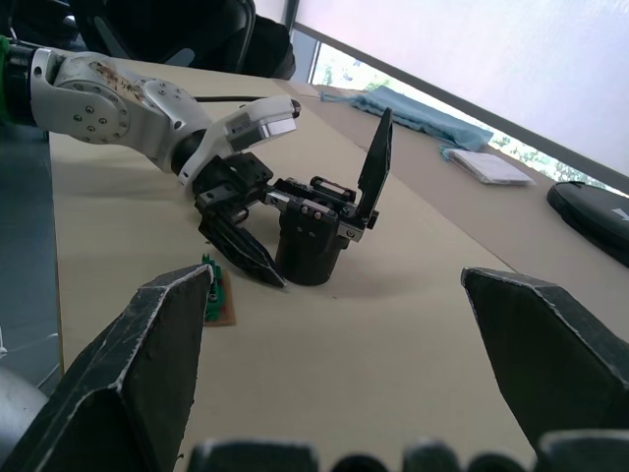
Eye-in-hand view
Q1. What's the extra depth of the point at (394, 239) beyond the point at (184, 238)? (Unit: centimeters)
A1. Around 7.5 centimetres, I think.

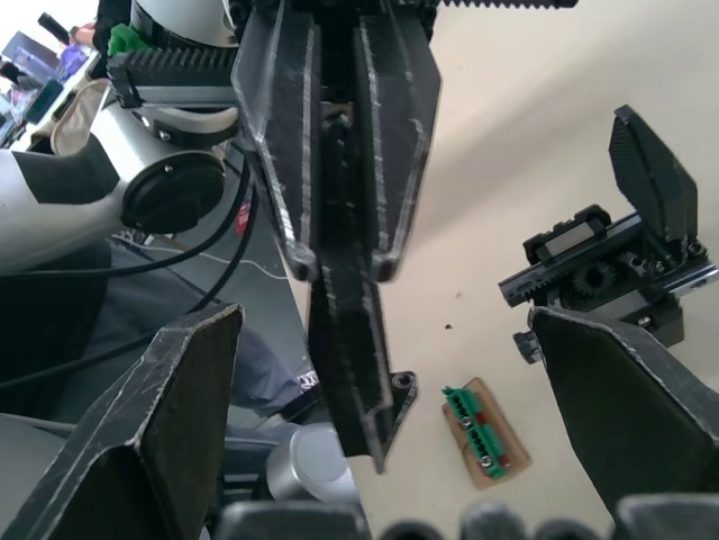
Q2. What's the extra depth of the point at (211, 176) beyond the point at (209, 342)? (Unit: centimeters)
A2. Around 18.7 centimetres, I think.

